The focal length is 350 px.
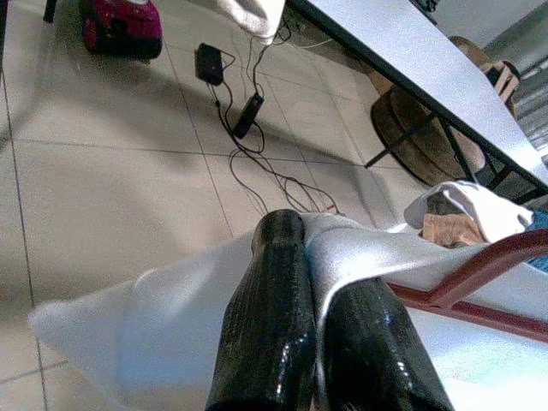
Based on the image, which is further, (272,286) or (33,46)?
(33,46)

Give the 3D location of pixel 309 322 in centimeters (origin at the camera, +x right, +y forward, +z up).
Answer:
(0.6, 5.8, -2.0)

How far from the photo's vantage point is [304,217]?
0.320ft

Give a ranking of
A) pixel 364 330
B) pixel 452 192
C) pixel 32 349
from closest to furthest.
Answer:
pixel 364 330 < pixel 452 192 < pixel 32 349

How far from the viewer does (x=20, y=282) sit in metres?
0.730

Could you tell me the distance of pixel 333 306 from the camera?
63mm

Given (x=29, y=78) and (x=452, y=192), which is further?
(x=29, y=78)

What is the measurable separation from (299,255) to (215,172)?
114.6cm

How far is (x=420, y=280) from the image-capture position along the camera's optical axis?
0.082 m

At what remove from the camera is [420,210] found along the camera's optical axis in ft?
1.668

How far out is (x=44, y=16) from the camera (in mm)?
1120

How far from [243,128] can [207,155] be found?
232 millimetres

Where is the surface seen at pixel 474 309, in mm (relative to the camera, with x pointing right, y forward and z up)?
(56, 97, -30)

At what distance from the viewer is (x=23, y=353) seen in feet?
2.181

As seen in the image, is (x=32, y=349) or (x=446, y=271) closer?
(x=446, y=271)

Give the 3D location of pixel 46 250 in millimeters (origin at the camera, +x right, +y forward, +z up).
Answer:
(-522, 788, -111)

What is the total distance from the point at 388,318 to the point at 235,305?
0.027 meters

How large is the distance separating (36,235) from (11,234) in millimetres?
45

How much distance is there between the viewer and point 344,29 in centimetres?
58.2

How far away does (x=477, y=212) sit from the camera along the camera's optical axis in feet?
1.442

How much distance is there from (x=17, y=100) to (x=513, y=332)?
1.156 metres

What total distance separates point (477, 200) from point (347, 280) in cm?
46.5

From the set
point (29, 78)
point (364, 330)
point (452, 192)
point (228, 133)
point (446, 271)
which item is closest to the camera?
point (364, 330)
